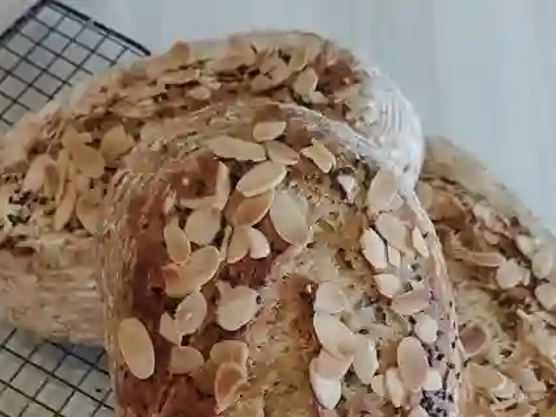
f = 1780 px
Prompt: will need to grip the seed on crust seen at column 137, row 348, how wide is it
(in centimeters) Just the number.
Response: 1.0

Prompt: How long is the seed on crust seen at column 137, row 348 physically, in centimeters? Just the number.
Response: 2.0

Prompt: How far from the camera would you say the seed on crust seen at column 137, row 348 is, in centimeters? Just the number.
Response: 56.5

